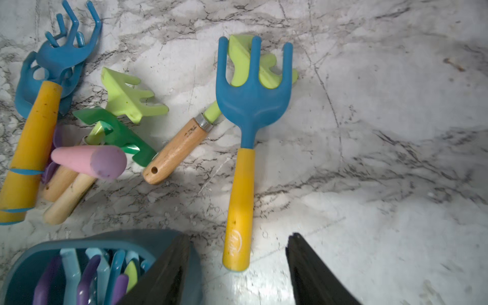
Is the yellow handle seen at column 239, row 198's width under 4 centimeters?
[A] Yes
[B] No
A
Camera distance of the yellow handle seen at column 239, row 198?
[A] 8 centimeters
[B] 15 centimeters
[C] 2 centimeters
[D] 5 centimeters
B
